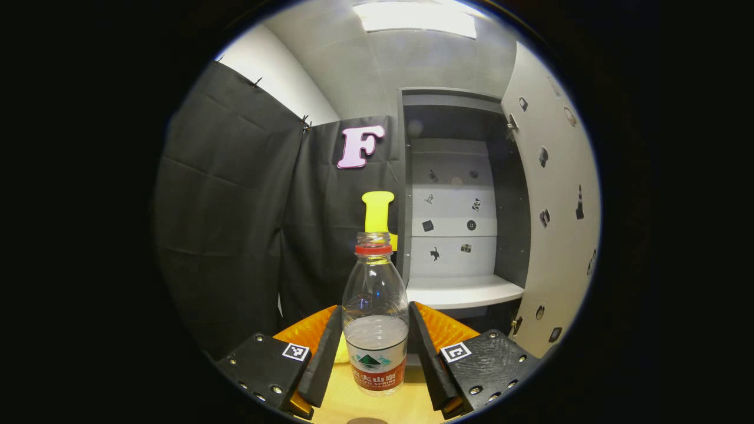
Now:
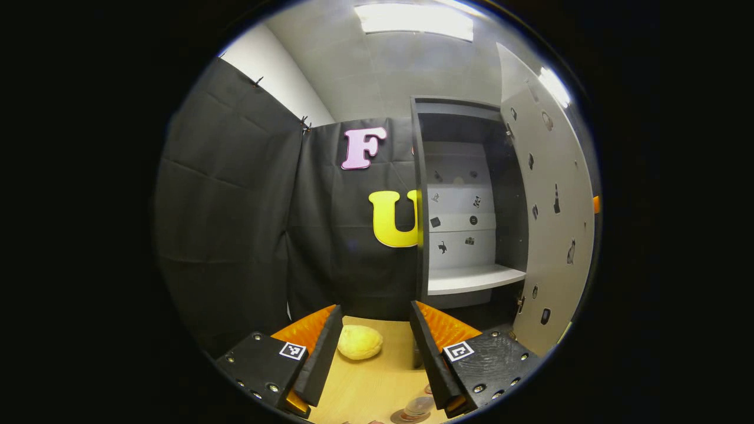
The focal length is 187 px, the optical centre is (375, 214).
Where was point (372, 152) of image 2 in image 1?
[369, 150]
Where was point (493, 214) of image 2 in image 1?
[495, 219]
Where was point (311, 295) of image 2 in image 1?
[303, 294]
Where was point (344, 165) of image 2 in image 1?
[339, 163]
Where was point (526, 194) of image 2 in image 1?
[530, 197]
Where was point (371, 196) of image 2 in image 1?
[364, 197]
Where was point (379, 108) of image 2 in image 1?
[385, 107]
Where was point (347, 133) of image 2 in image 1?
[345, 131]
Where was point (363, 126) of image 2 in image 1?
[362, 124]
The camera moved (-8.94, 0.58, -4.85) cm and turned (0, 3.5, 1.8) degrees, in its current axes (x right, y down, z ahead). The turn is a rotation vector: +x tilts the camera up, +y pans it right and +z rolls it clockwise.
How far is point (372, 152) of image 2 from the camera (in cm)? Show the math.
In image 1: (369, 150)
Lens distortion: too large to triangulate
Depth by eye ≈ 108.8 cm
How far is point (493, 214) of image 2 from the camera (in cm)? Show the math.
In image 1: (495, 219)
Lens distortion: too large to triangulate
Depth by eye ≈ 67.0 cm
